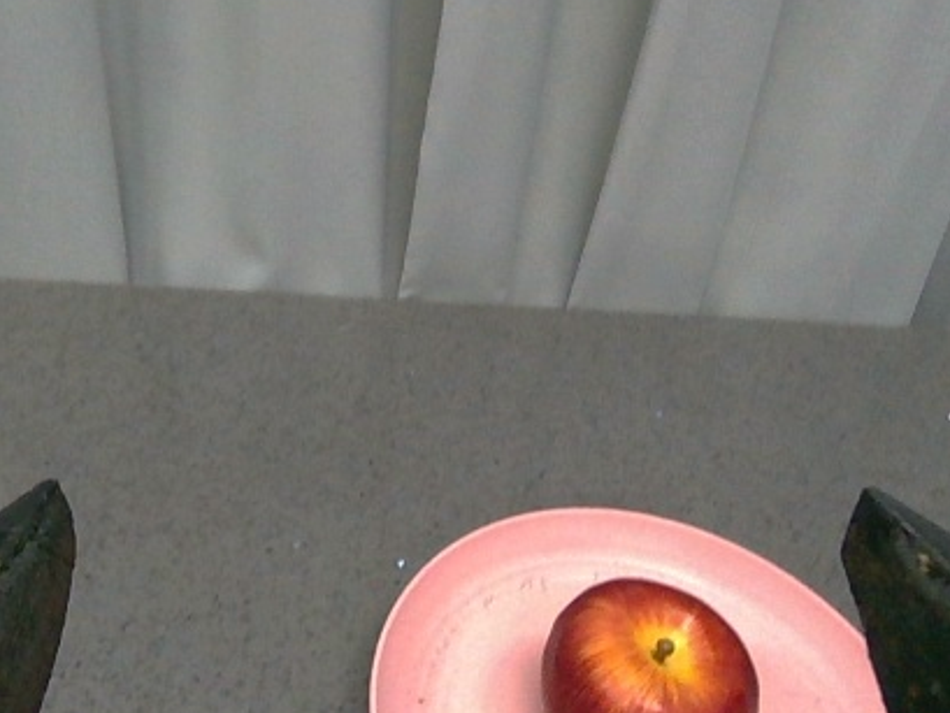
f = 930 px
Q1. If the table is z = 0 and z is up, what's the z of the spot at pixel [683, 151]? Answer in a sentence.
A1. It's 0.136 m up.

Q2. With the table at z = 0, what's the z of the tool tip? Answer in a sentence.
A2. I'd estimate 0.284 m.

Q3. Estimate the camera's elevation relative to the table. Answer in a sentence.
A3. The camera is at 0.355 m.

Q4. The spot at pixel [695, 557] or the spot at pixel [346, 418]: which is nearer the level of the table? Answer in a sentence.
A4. It's the spot at pixel [346, 418].

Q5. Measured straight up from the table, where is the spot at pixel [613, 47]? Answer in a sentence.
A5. Its height is 0.197 m.

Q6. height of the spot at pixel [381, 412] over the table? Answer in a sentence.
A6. Its height is 0.000 m.

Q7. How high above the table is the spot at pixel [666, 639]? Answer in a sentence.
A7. It's 0.079 m up.

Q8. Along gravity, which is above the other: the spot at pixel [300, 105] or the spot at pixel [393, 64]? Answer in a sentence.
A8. It's the spot at pixel [393, 64].

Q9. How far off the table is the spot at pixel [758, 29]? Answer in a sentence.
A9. Its height is 0.219 m.

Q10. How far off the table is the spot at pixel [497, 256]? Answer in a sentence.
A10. Its height is 0.042 m.

